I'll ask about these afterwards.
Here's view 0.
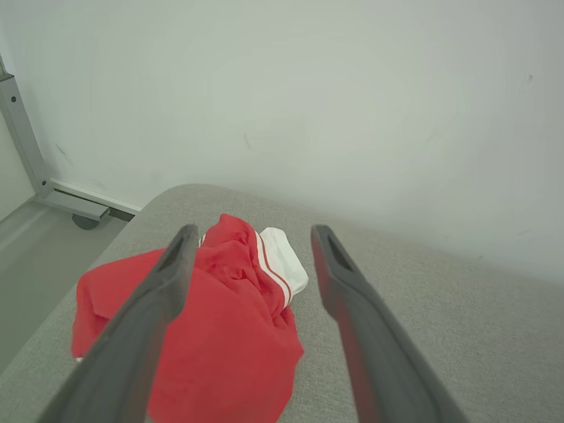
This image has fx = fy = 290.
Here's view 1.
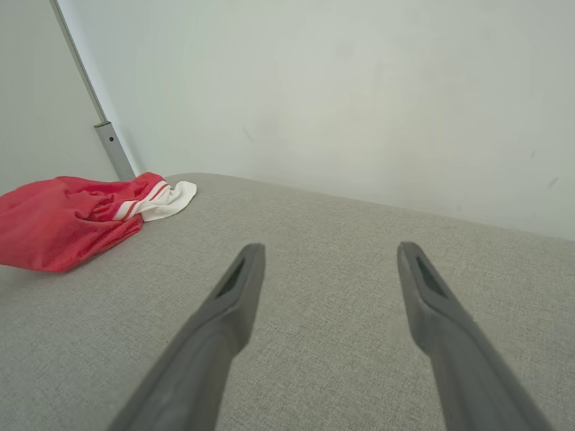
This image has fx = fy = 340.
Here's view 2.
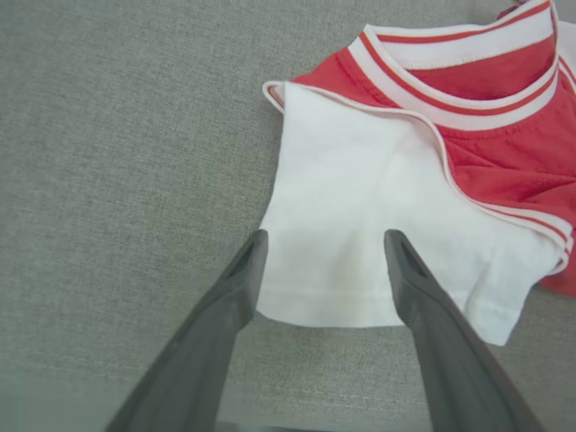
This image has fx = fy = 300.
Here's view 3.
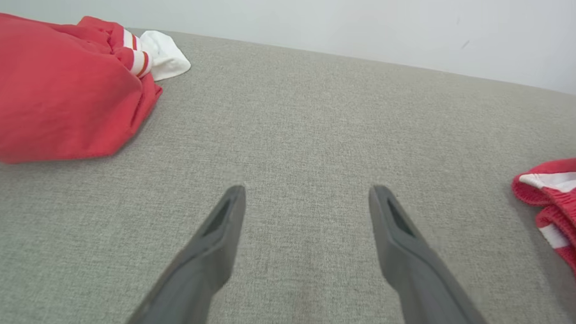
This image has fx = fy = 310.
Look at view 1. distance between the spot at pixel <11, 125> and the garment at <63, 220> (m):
0.630
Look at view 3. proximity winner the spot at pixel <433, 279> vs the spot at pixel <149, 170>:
spot at pixel <433, 279>
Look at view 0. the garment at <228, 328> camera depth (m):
0.192
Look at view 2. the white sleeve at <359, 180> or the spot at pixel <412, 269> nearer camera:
spot at pixel <412, 269>
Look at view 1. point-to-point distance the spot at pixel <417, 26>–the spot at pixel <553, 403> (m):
0.432
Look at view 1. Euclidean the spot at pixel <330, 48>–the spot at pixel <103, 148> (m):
0.737
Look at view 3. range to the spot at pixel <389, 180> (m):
0.221
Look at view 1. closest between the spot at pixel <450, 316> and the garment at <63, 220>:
spot at pixel <450, 316>
